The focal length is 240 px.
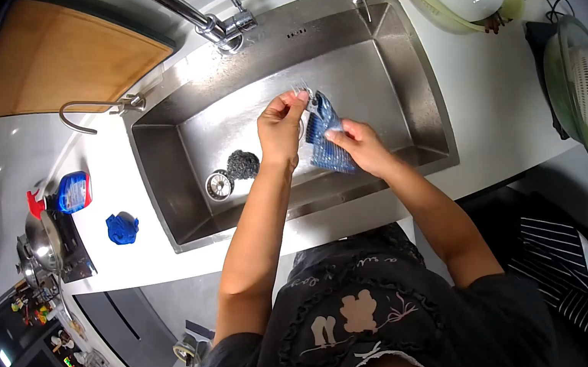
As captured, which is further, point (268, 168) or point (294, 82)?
point (294, 82)

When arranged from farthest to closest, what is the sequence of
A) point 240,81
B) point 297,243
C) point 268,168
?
point 240,81 → point 297,243 → point 268,168

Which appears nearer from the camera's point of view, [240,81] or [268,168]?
[268,168]

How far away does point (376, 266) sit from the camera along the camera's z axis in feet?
0.957

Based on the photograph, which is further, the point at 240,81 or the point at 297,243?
the point at 240,81

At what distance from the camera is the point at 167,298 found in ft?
5.285

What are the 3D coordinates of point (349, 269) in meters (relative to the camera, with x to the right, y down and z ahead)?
(0.078, 0.121, 0.310)

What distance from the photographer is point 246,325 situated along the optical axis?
0.237m

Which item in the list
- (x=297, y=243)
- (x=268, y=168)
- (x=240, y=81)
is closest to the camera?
(x=268, y=168)

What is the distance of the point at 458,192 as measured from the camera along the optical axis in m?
0.420

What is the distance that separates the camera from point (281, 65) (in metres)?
0.598

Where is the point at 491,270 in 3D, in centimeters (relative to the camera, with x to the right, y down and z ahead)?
(27.2, 11.5, 22.1)

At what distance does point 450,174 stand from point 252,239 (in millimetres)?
408

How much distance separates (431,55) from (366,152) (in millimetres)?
279

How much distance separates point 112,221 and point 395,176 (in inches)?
29.85

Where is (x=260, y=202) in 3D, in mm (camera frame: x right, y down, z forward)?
(-44, 25, 304)

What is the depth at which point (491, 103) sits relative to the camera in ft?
1.171

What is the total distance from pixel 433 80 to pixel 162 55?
0.594 meters

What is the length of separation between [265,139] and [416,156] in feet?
1.601

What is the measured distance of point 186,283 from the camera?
1.608 metres

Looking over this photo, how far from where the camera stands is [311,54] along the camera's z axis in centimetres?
57.7

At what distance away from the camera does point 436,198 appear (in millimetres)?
317

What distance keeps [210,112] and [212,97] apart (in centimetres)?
7.0
